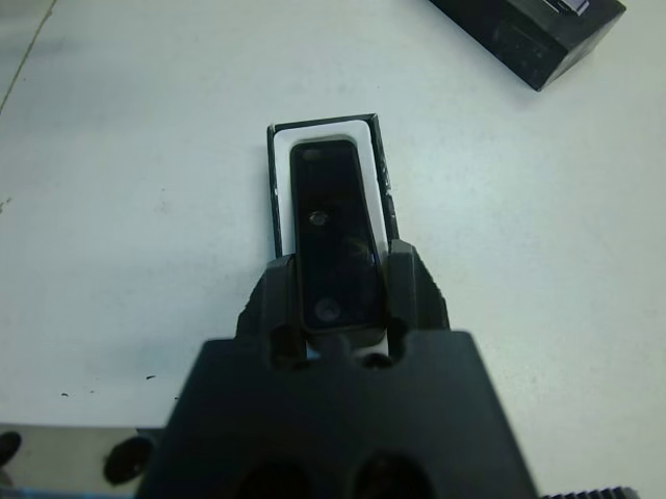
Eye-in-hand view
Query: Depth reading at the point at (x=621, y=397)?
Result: Around 5.2 inches
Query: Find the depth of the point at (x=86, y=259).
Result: Around 5.5 inches
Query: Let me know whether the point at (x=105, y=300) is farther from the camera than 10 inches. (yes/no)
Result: No
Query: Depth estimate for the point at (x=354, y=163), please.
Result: Around 4.9 inches
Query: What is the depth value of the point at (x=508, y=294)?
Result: Around 5.5 inches
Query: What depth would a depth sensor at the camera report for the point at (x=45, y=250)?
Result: Around 5.6 inches
